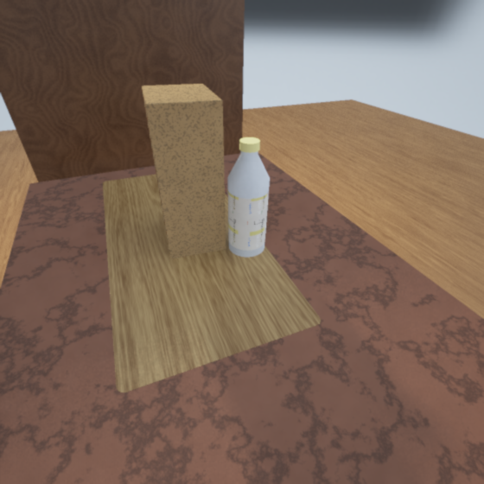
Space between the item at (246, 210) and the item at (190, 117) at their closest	0.7 centimeters
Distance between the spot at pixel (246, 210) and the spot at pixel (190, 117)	15.8 centimeters
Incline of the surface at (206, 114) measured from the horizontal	90°
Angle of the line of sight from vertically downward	53°
